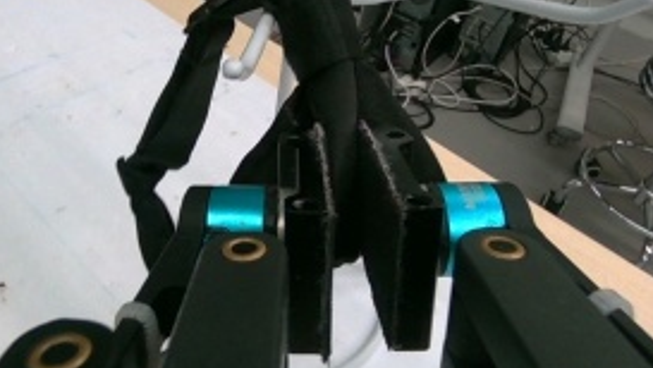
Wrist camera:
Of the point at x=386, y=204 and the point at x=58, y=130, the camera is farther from the point at x=58, y=130.
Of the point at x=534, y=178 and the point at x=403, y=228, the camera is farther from the point at x=534, y=178.
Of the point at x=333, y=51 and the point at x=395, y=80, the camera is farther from the point at x=395, y=80.
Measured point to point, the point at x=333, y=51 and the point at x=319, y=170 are 2 centimeters apart.
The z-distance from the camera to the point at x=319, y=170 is 9 centimeters.
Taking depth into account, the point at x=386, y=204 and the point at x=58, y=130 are 34 centimeters apart.
